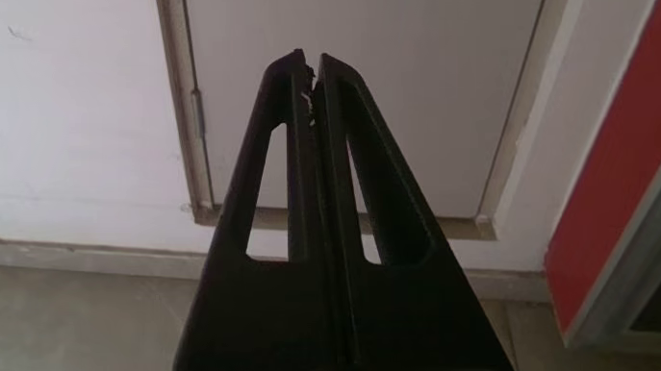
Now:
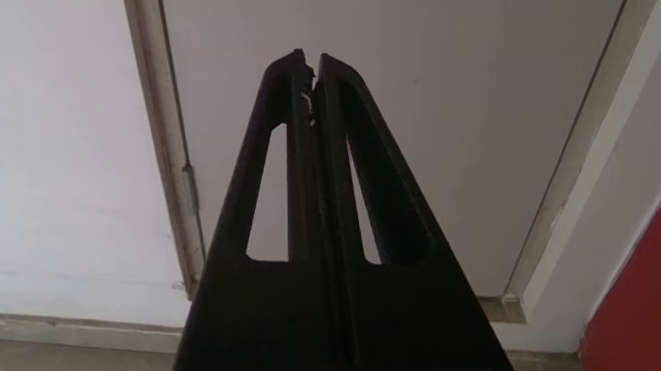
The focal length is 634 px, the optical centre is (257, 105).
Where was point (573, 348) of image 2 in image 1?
[539, 265]
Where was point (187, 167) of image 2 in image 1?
[195, 91]
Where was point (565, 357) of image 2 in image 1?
[533, 275]
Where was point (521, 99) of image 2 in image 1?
[484, 22]
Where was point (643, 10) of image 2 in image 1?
out of view
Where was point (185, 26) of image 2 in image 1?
out of view
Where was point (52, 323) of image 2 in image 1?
[71, 249]
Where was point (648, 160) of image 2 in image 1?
[593, 74]
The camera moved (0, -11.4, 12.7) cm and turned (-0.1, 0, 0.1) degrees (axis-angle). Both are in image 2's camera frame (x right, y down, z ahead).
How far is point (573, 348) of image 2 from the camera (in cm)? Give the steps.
Same point in image 1: (539, 265)
Lens distortion: small
Corrected for the turn = (539, 265) rotated by (0.1, 0, -0.1) degrees = (539, 263)
Shift in y = 263 - 348 = -85 px
Pixels from centre = 263 - 105 = 158 px
Depth = (focal length * move down - pixels from centre * move ahead) / shift = (634 * (-11.4) - 158 * 12.7) / (-85) = (-7227.6 - 2006.6) / (-85) = -9234.2 / (-85) = 108.6 cm
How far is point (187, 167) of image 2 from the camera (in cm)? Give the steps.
Same point in image 1: (195, 91)
Lens distortion: small
Corrected for the turn = (195, 91) rotated by (0.1, 0, -0.1) degrees = (195, 90)
Shift in y = 90 - 167 = -77 px
Pixels from centre = 90 - 105 = -15 px
Depth = (focal length * move down - pixels from centre * move ahead) / shift = (634 * (-11.4) - (-15) * 12.7) / (-77) = (-7227.6 - (-190.5)) / (-77) = -7037.1 / (-77) = 91.4 cm
